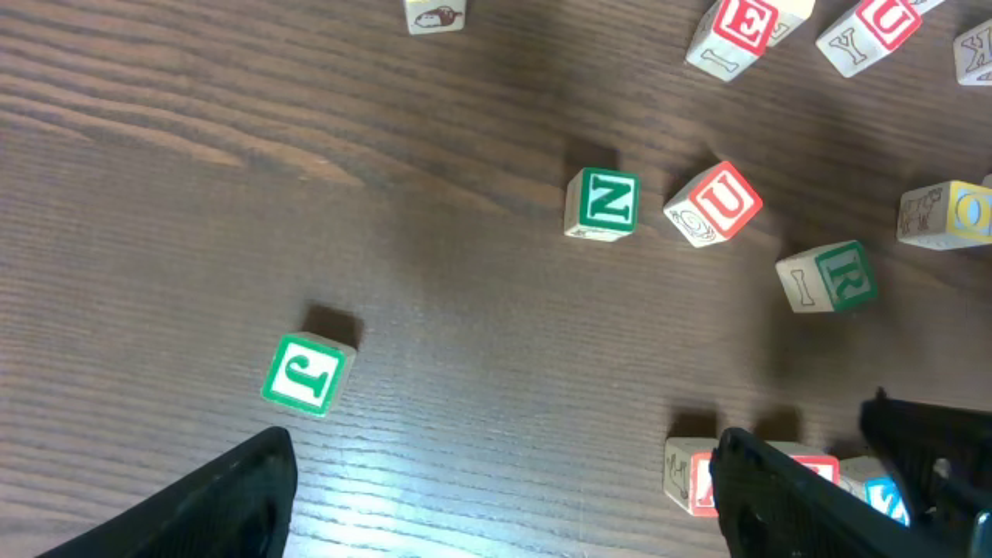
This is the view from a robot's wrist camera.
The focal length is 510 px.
<question>How big is the gap between the gripper tips and the cube near 825,276? Reply in plain English.</question>
<answer>roughly 23.3 cm</answer>
<question>teleop check: sideways distance from claw to the block near 715,206? Reply in plain English.</question>
<answer>Maybe 10.8 cm right.</answer>
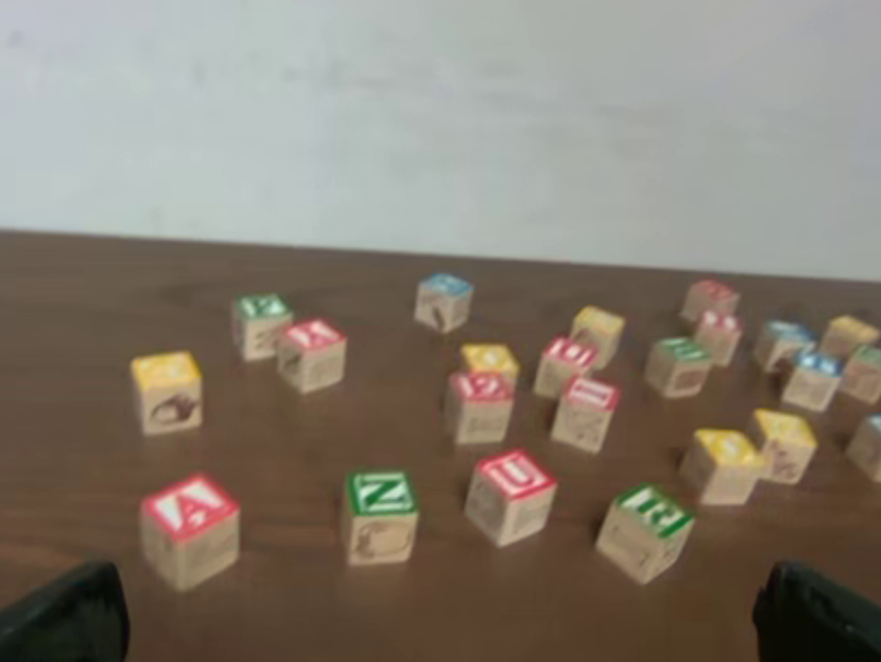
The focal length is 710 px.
<question>How big is the gap between the gripper tips and the cube near 645,528? Reply in plain English.</question>
<answer>roughly 25.5 cm</answer>
<question>teleop check: sideways distance from claw to the block near 187,517? Reply in plain English.</question>
<answer>Maybe 10.2 cm left.</answer>
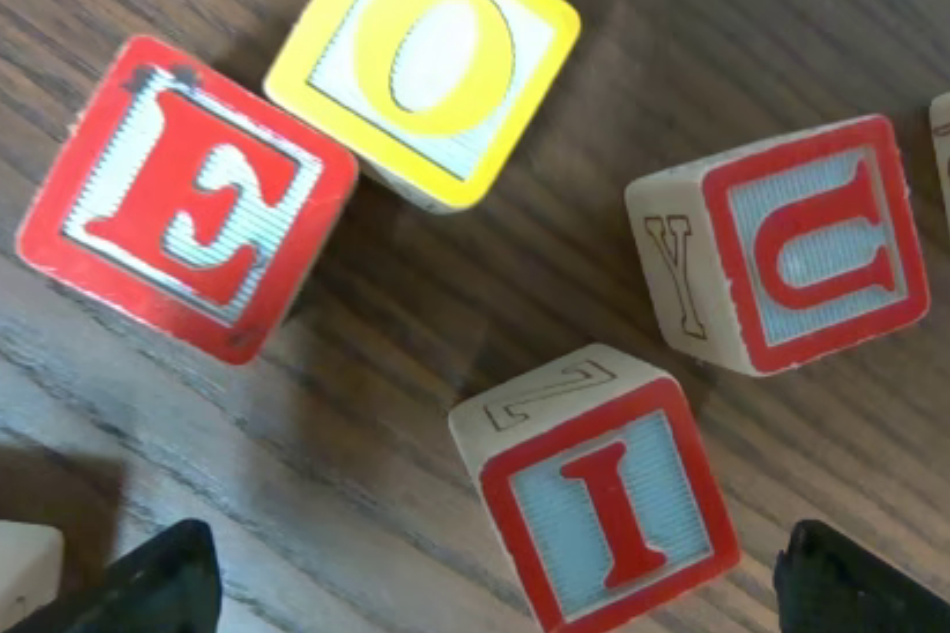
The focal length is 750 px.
<question>How big is the gap between the gripper tips and the block near 419,65? Reply in plain English.</question>
<answer>roughly 6.3 cm</answer>
<question>teleop check: sideways distance from claw to the red-edged wooden cube near 188,209? Reply in plain English.</question>
<answer>Maybe 3.5 cm left.</answer>
